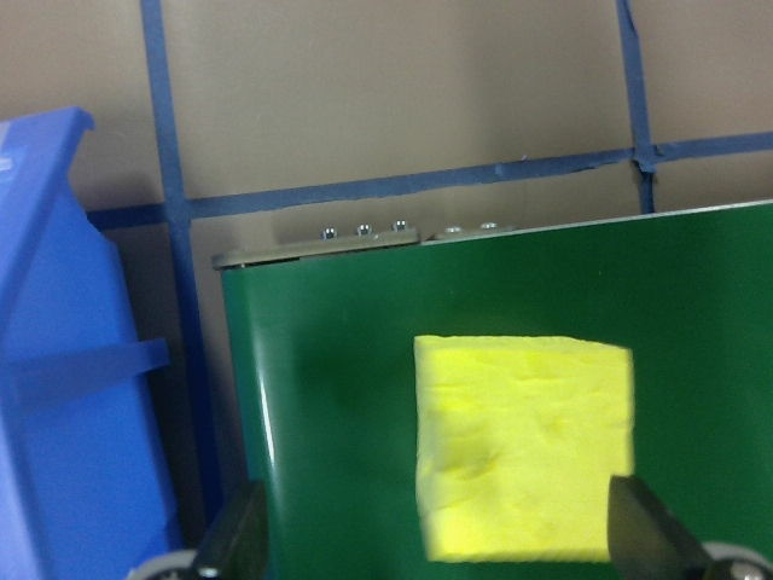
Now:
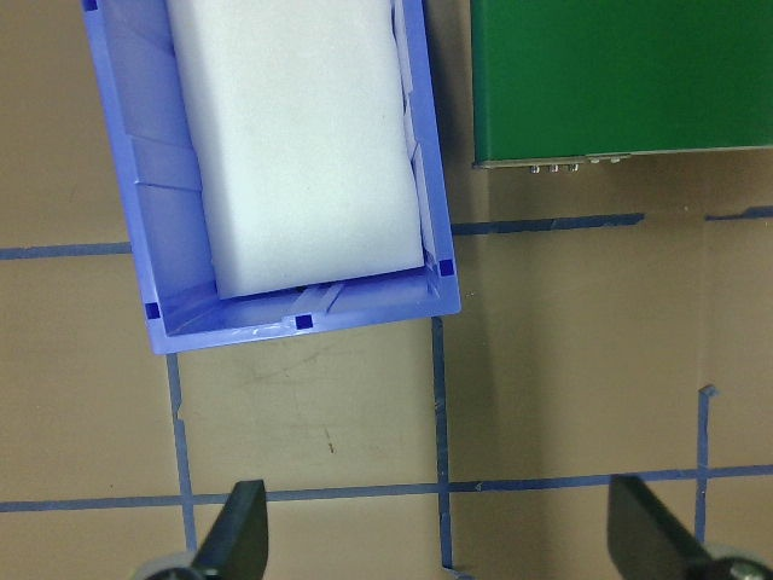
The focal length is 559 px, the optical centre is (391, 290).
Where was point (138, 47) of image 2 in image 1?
out of view
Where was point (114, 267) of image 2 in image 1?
out of view
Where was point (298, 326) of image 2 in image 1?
out of view
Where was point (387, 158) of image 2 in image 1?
out of view
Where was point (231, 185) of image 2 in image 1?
out of view
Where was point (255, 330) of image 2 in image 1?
out of view
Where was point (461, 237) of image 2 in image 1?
out of view
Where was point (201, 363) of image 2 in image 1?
out of view
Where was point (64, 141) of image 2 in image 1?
out of view
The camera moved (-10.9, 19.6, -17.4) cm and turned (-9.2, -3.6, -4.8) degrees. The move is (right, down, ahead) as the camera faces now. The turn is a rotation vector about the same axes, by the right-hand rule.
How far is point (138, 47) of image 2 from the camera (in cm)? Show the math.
Same point in image 1: out of view, so can't triangulate
Estimated depth ≈ 38.1 cm
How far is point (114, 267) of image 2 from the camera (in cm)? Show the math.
Same point in image 1: out of view, so can't triangulate
Estimated depth ≈ 50.3 cm
